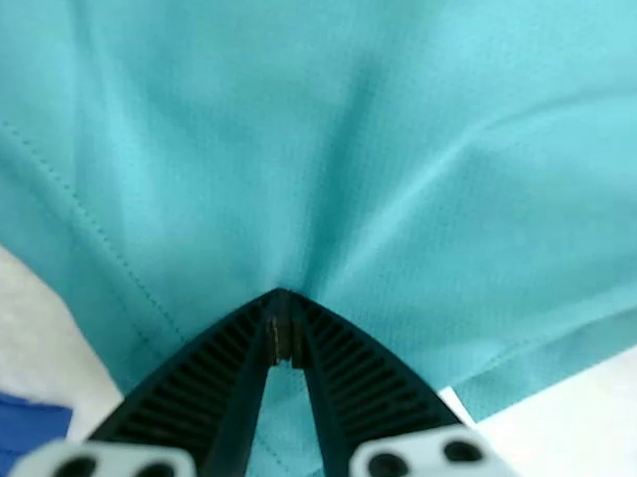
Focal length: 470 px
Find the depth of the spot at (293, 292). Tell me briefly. The estimated depth of the spot at (293, 292) from the camera is 12.4 cm.
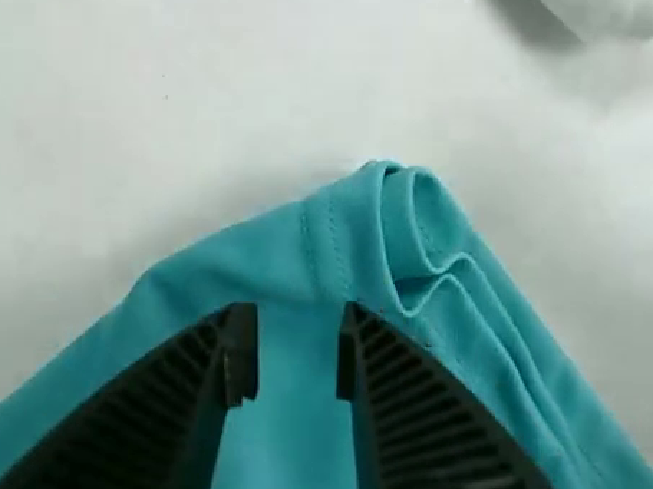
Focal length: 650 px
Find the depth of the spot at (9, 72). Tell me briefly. The estimated depth of the spot at (9, 72) from the camera is 20.1 cm.
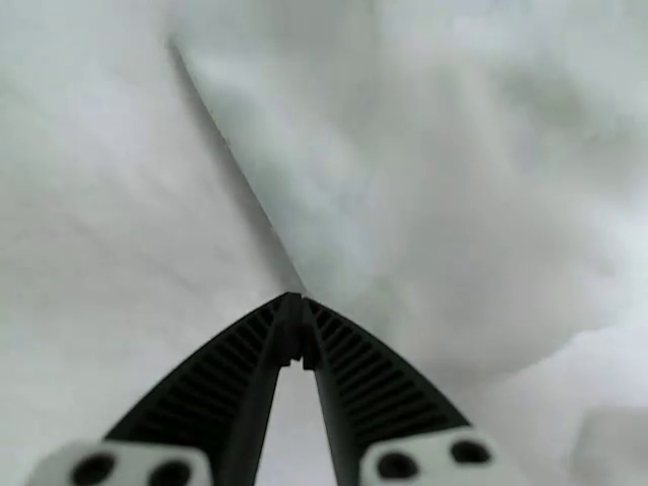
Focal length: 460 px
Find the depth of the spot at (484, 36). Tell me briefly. The estimated depth of the spot at (484, 36) from the camera is 14.8 cm.
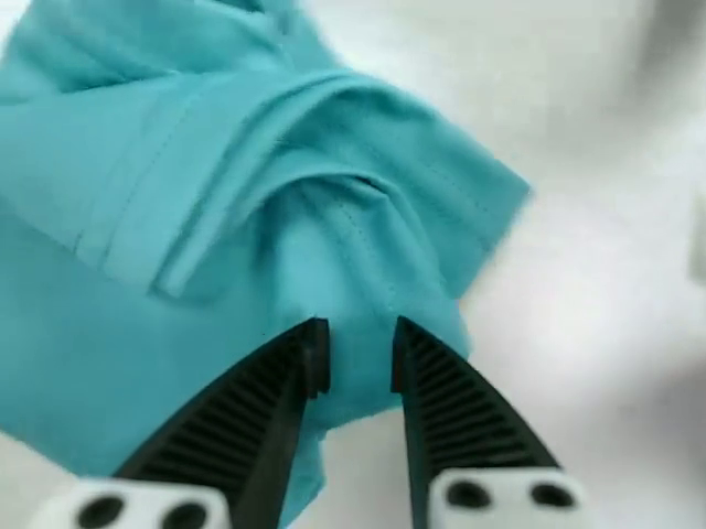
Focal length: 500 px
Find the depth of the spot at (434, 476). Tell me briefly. The estimated depth of the spot at (434, 476) from the camera is 8.1 cm.
